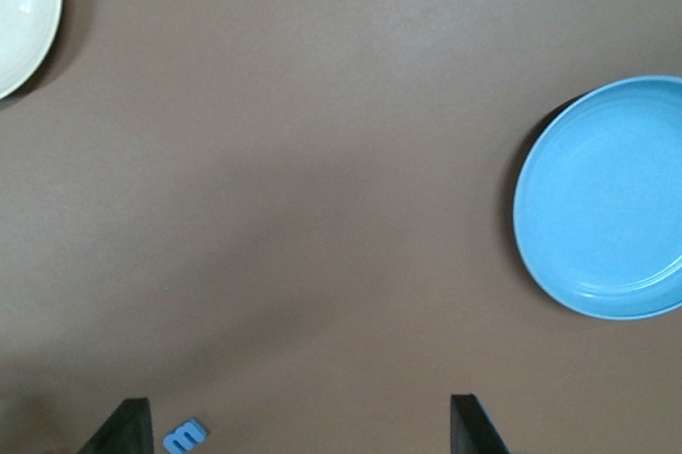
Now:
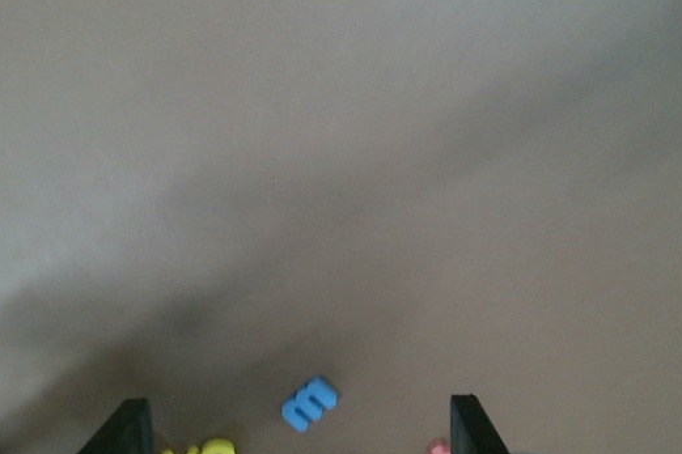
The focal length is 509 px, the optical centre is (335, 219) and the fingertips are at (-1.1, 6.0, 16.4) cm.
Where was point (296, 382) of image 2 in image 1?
[176, 421]
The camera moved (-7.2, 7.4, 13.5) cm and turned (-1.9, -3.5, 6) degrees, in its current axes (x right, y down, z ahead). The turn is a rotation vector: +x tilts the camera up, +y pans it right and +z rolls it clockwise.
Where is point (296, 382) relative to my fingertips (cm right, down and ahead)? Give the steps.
In image 1: (176, 421)
Lens distortion: small
Corrected for the turn = (176, 421) rotated by (1.9, 3.5, -6) degrees = (232, 412)
Shift in x = 232 - 296 = -64 px
Pixels from centre = 232 - 335 = -103 px
Depth = (focal length * move right - pixels from centre * move ahead) / shift = (509 * (-7.2) - (-103) * 13.5) / (-64) = (-3664.8 - (-1390.5)) / (-64) = -2274.3 / (-64) = 35.5 cm
Right of the camera = (x - centre x) * depth / focal length = (296 - 335) * 35.5 / 509 = -2.7 cm
Down from the camera = (y - centre y) * depth / focal length = (382 - 219) * 35.5 / 509 = 11.4 cm
Offset = (right, down, depth) - fingertips = (-2.7, 11.4, 35.5) - (-1.1, 6.0, 16.4) = (-1.6, 5.4, 19.1) cm
Between the fingers? no
